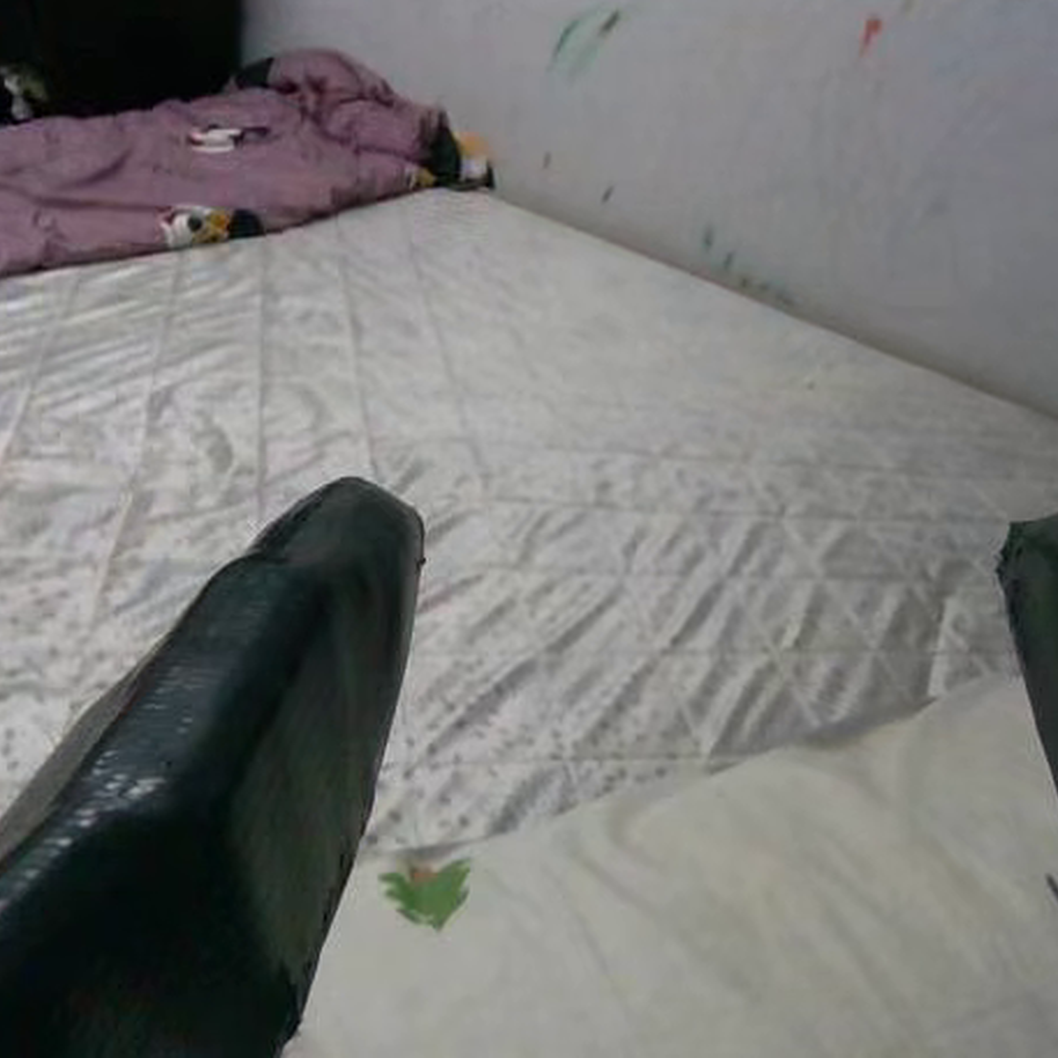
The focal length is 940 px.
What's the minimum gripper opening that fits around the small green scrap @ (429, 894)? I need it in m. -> 0.032
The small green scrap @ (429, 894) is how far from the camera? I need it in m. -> 0.396
